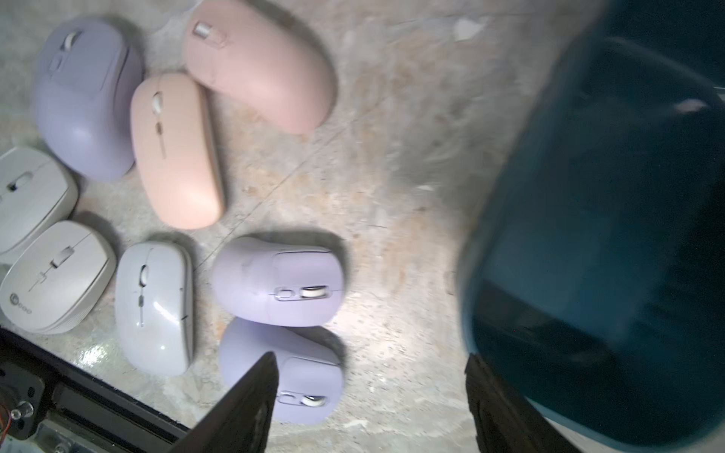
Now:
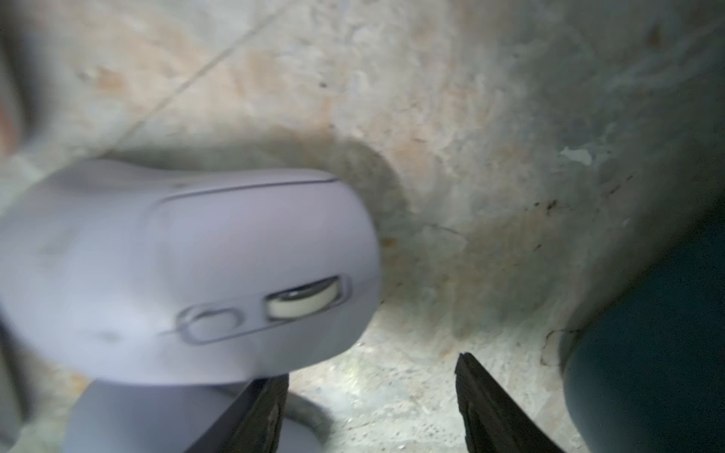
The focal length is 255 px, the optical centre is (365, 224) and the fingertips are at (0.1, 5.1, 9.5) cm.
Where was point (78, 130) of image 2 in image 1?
[239, 208]
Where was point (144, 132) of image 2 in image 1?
[261, 205]
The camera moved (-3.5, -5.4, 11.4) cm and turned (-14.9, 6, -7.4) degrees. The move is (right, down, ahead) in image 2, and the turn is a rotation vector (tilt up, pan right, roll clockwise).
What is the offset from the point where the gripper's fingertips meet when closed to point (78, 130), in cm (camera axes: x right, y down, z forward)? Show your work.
In image 1: (239, 208)
Lens distortion: small
Corrected for the turn = (239, 208) rotated by (14.9, -6, 7.4) degrees = (202, 115)
Disparity in x = 202 - 78 = 124 px
Pixels from centre = 202 - 365 = -163 px
Depth = (focal length * move right - pixels from centre * move ahead) / disparity = (255 * (-3.5) - (-163) * 11.4) / 124 = (-892.5 - (-1858.2)) / 124 = 965.7 / 124 = 7.8 cm
Right of the camera: about -8.9 cm
Down from the camera: about -2.7 cm
Offset = (right, down, depth) - fingertips = (-8.9, -2.7, 7.8) - (0.1, 5.1, 9.5) = (-9.0, -7.8, -1.7) cm
Is that point where the fingertips would close? no
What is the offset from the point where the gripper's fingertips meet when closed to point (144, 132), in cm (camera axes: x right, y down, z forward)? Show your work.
In image 1: (261, 205)
Lens distortion: small
Corrected for the turn = (261, 205) rotated by (14.9, -6, 7.4) degrees = (229, 115)
Disparity in x = 229 - 144 = 85 px
Pixels from centre = 229 - 365 = -136 px
Depth = (focal length * move right - pixels from centre * move ahead) / disparity = (255 * (-3.5) - (-136) * 11.4) / 85 = (-892.5 - (-1550.4)) / 85 = 657.9 / 85 = 7.7 cm
Right of the camera: about -6.8 cm
Down from the camera: about -2.6 cm
Offset = (right, down, depth) - fingertips = (-6.8, -2.6, 7.7) - (0.1, 5.1, 9.5) = (-6.9, -7.7, -1.8) cm
Is that point where the fingertips would close? no
